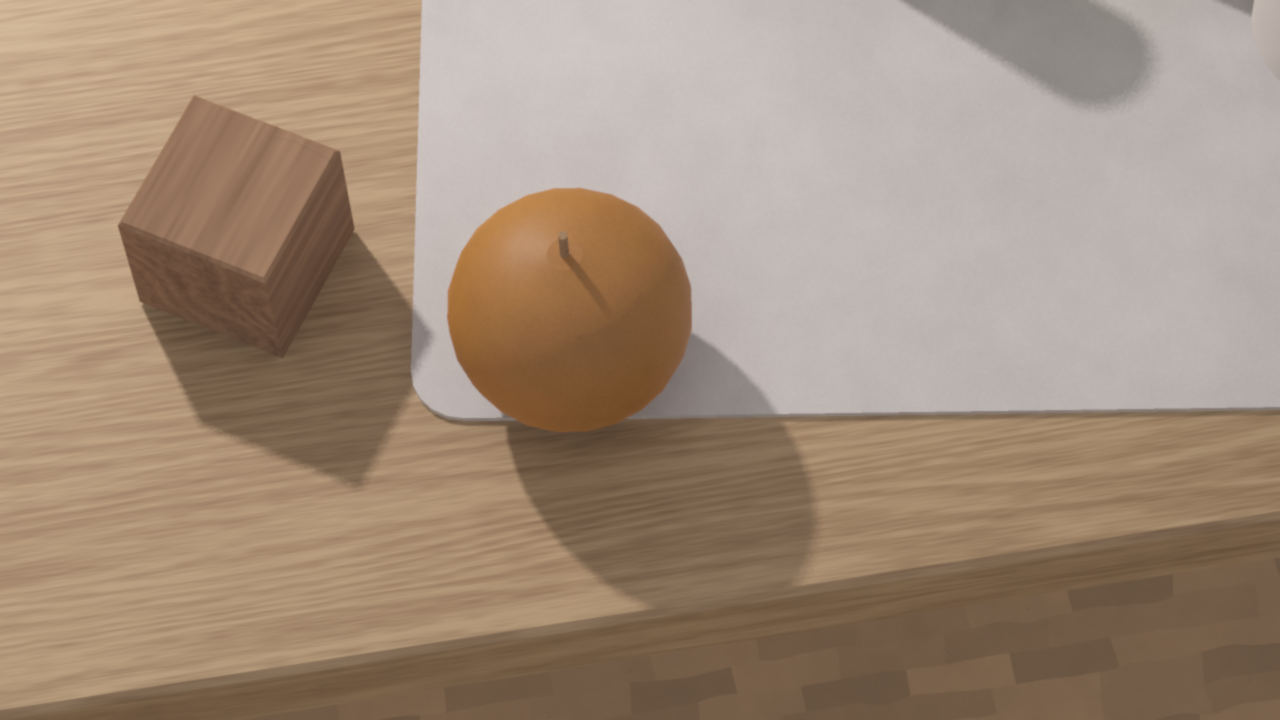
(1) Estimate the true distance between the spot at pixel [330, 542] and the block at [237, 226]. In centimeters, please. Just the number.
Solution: 8.9
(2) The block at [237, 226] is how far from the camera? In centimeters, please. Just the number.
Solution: 111.7
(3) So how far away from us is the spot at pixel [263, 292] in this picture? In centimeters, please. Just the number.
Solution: 111.5
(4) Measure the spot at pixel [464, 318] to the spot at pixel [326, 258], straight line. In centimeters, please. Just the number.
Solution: 6.9
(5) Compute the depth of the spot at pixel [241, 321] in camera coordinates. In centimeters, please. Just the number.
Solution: 113.8
